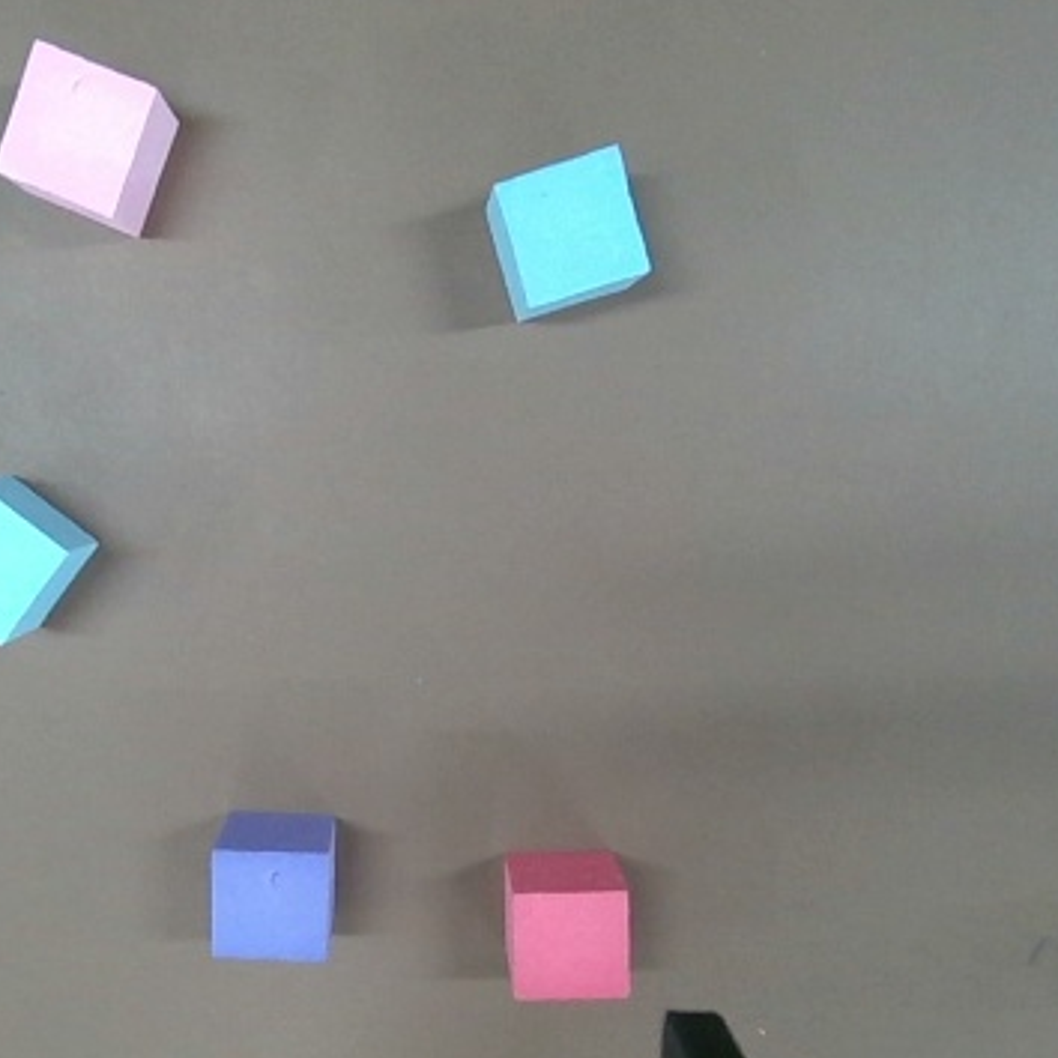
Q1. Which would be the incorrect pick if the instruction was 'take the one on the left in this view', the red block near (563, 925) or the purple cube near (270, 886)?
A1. the red block

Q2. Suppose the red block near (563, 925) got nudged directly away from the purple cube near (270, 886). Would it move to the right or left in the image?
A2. right

